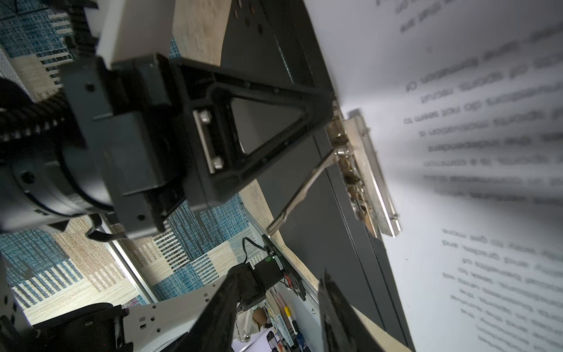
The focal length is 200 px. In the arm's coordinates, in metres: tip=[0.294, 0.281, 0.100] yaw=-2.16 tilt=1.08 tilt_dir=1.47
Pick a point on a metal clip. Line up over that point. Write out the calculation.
Metal clip: at (374, 176)
Spot straight below the gripper: (384, 208)
Offset right in the image ≈ -0.014 m
Offset up in the image ≈ 0.014 m
Image right, in the arm's axes = (cos(yaw), sin(yaw)) = (cos(-2.16), sin(-2.16)) = (-0.556, -0.831)
Image up, in the arm's axes = (-sin(yaw), cos(yaw)) = (0.831, -0.556)
Move = offset right × image right + offset up × image up = -0.014 × (-0.556, -0.831) + 0.014 × (0.831, -0.556) = (0.019, 0.004) m
Goal = tip + move = (0.294, 0.281) + (0.019, 0.004) = (0.313, 0.285) m
Distance to move = √(0.019² + 0.004²) = 0.019 m
Already lined up (within 0.02 m)? 0.019 < 0.02, so yes
